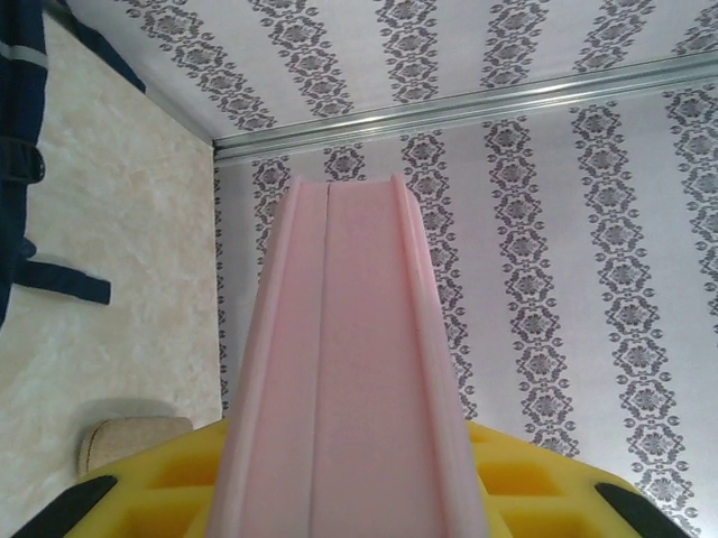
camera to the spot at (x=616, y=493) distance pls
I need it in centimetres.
6.1

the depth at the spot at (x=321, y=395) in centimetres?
6.5

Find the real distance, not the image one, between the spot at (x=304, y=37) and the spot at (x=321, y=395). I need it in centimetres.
57.7

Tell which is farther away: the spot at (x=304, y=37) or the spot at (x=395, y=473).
spot at (x=304, y=37)

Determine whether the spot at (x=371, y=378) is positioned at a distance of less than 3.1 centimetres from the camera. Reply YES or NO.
NO.

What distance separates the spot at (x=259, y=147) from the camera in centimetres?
77.5

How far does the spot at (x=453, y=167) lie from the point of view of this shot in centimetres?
71.7

